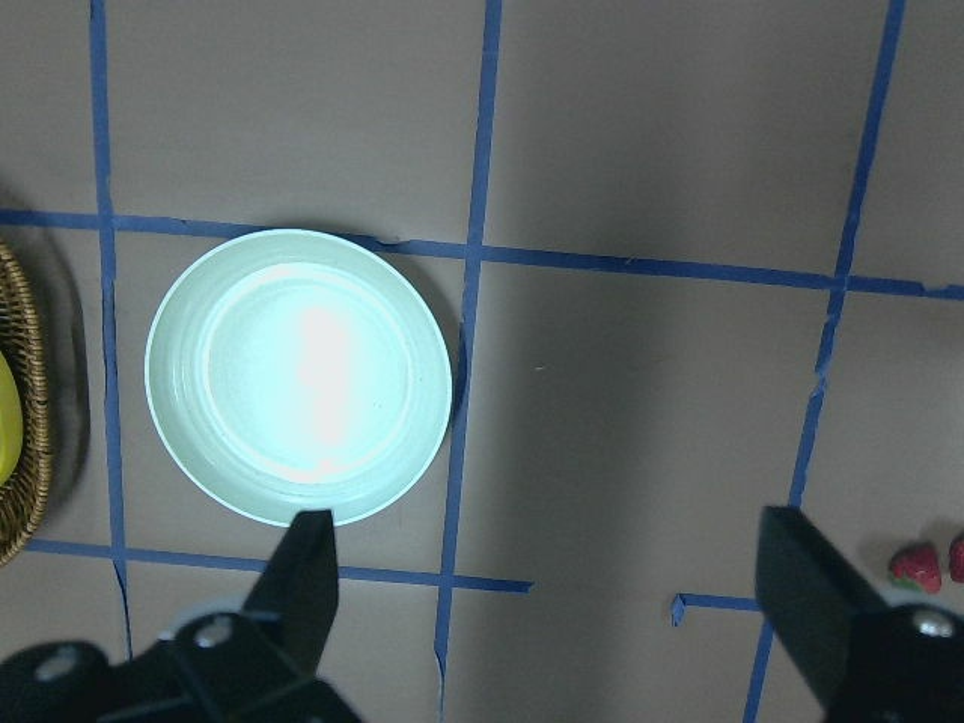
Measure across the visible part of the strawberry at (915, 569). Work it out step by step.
Actual size ≈ 3.1 cm
Edges: (915, 544), (915, 589)
Apparent size = 589 − 544 = 45 px
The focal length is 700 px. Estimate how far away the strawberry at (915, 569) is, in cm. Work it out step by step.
Distance from the camera = focal length × actual size / apparent size = 700 × 3.1 / 45 = 48.2 cm
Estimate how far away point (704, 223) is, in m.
0.45
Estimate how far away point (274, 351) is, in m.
0.46
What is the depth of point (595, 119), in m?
0.43
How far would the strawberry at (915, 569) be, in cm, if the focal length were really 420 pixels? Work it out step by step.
Distance from the camera = focal length × actual size / apparent size = 420 × 3.1 / 45 = 28.9 cm
